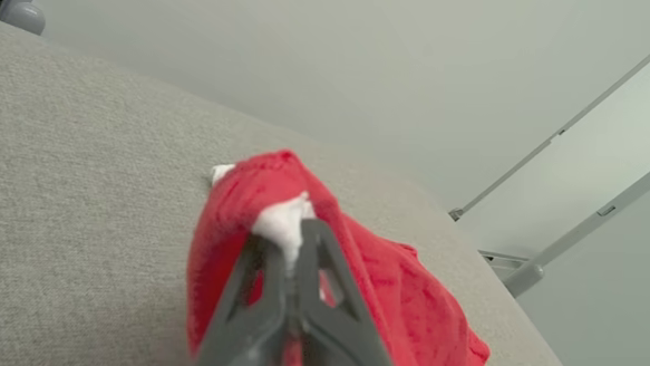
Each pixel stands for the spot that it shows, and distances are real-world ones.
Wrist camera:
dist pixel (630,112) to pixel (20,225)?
~1.26 m
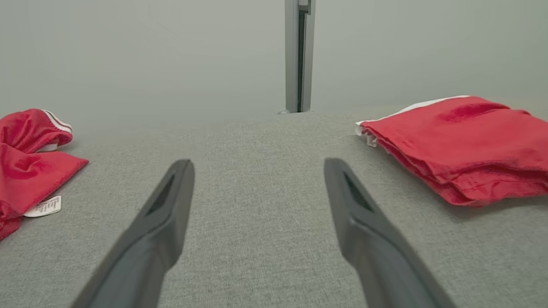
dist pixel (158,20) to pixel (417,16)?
~0.58 m
